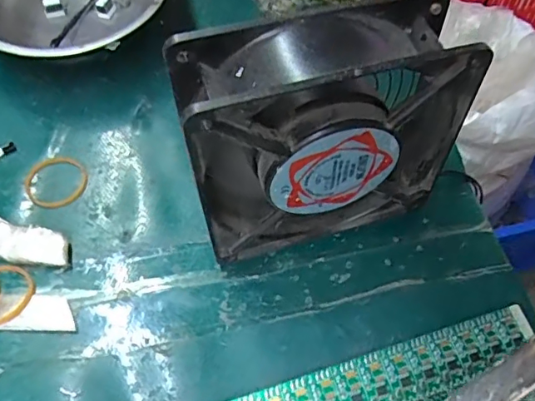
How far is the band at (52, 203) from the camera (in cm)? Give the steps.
Edges: (24, 182), (88, 182)
Real size ≈ 3.6 cm
Size in pixels = 88 − 24 = 64 px
Focal length ≈ 500 px
Depth = focal length × real size ÷ size in pixels = 500 × 3.6 ÷ 64 = 28.1 cm
